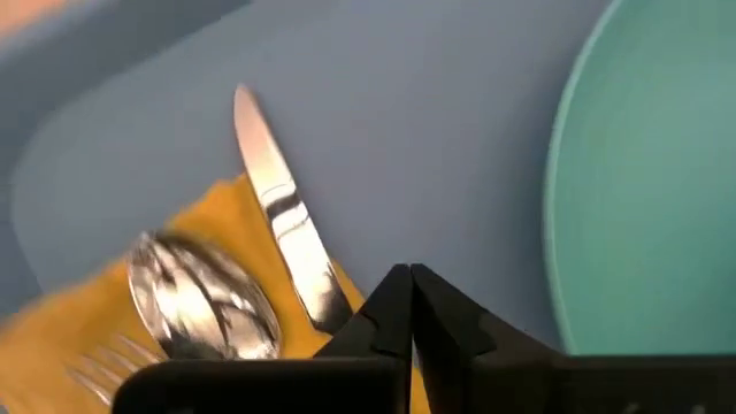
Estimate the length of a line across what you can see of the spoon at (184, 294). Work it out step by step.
Physical size ≈ 4.7 cm
Edges: (131, 294), (265, 294)
Size in pixels = 265 - 131 = 134 px
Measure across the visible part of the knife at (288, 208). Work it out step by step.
Physical size ≈ 1.5 cm
Edges: (268, 217), (304, 202)
Size in pixels = sqrt((304 - 268)^2 + (217 - 202)^2) = 39 px
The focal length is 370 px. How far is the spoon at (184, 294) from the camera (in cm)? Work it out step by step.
Distance = focal length * physical size / size in pixels = 370 * 4.7 / 134 = 13.0 cm
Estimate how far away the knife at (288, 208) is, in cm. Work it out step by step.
Distance = focal length * physical size / size in pixels = 370 * 1.5 / 39 = 14.2 cm
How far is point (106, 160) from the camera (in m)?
0.144
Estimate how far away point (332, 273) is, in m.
0.140
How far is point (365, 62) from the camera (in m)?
0.145
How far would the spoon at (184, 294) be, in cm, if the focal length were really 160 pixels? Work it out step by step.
Distance = focal length * physical size / size in pixels = 160 * 4.7 / 134 = 5.6 cm
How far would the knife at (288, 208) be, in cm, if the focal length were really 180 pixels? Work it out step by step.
Distance = focal length * physical size / size in pixels = 180 * 1.5 / 39 = 6.9 cm
